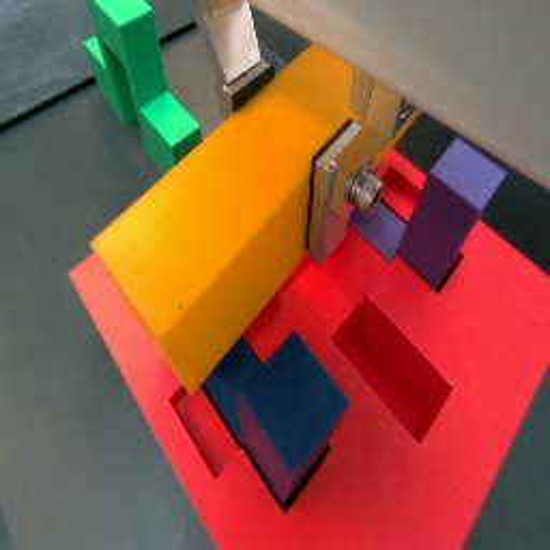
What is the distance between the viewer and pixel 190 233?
10.3 cm

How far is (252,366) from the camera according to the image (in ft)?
0.64

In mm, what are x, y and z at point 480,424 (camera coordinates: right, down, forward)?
(112, 59, 176)

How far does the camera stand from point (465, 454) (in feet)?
0.56

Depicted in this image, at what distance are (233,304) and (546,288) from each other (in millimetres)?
215

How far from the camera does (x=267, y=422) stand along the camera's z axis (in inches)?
4.73

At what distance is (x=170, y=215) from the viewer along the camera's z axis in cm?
10.6

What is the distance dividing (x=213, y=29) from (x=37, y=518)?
22.9 centimetres

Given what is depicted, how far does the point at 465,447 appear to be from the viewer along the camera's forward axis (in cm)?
17.1

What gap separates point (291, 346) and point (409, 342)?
0.324 ft

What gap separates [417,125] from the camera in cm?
31.1

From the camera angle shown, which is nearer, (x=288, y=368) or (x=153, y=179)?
(x=288, y=368)

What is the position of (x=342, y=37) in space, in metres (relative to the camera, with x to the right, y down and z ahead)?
(0.014, -0.035, 0.065)

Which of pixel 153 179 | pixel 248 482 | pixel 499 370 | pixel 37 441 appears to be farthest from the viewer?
pixel 153 179

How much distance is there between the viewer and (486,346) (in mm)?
195

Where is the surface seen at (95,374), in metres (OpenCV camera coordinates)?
(-0.125, 0.054, 0.239)

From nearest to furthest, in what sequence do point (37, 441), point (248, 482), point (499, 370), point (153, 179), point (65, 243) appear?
point (248, 482) < point (499, 370) < point (37, 441) < point (65, 243) < point (153, 179)

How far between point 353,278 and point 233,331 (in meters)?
0.13

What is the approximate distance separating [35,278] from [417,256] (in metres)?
0.29

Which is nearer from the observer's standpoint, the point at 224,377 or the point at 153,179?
the point at 224,377

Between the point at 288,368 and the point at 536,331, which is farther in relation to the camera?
the point at 536,331

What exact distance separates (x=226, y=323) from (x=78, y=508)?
0.17 metres

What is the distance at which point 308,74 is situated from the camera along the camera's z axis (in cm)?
13.7
